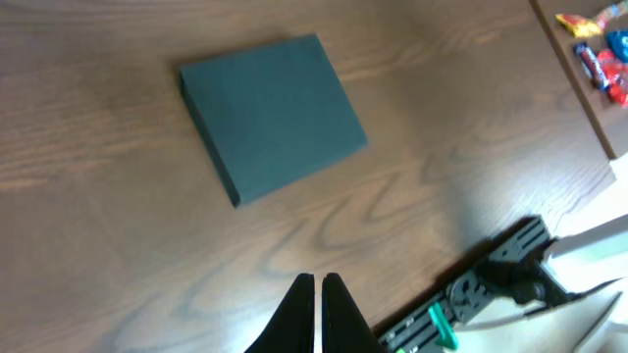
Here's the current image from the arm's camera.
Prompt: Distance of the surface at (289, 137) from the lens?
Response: Approximately 419 millimeters

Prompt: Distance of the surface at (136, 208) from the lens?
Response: Approximately 412 millimeters

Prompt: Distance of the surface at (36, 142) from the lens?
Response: Approximately 388 millimeters

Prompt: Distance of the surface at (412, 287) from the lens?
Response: Approximately 532 millimeters

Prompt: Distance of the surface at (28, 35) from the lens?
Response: Approximately 409 millimeters

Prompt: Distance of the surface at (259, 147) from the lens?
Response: Approximately 402 millimeters

